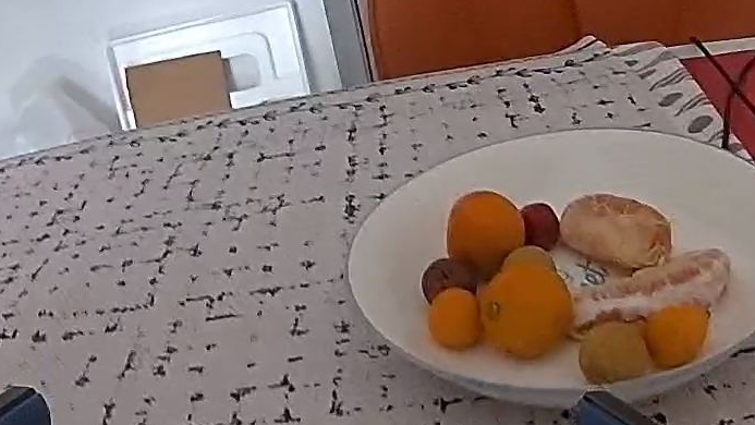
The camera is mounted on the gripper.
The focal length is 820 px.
> In the picture, is moving to the piled fruit at 497,290 from the centre a move away from or towards the right edge?
towards
> Does the left side of the frame lie nearer to the piled fruit at 497,290 than the right side does?
no
